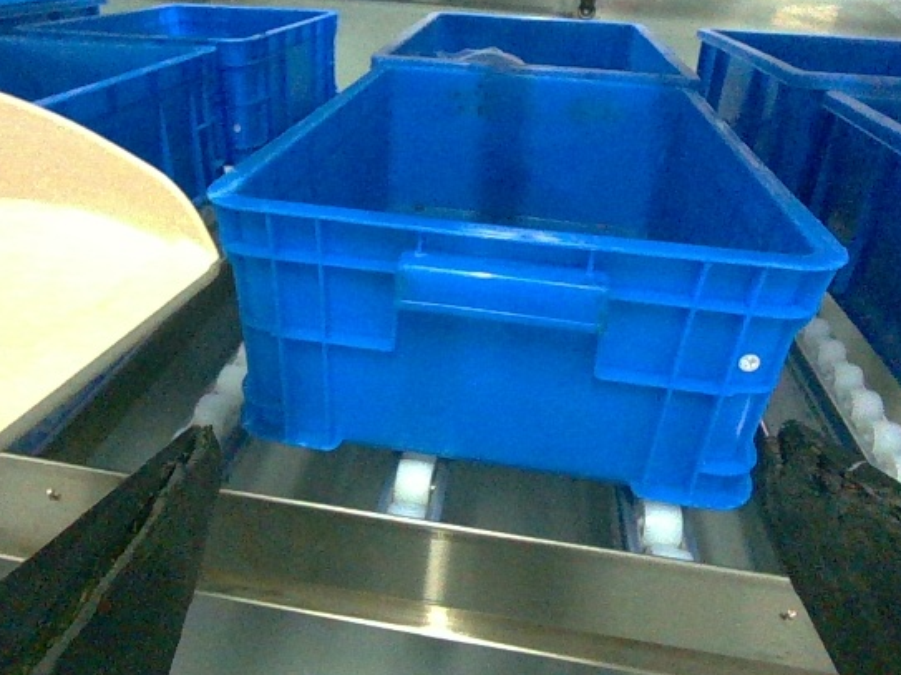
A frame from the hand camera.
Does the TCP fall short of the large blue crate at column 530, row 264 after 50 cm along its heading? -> No
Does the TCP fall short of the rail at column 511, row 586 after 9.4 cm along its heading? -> Yes
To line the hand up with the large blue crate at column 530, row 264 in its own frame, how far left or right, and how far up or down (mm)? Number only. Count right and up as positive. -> [40, -83]
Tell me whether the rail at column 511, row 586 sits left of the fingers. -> No
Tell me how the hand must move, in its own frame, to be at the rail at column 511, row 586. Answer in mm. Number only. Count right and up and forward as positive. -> [36, -246, 154]
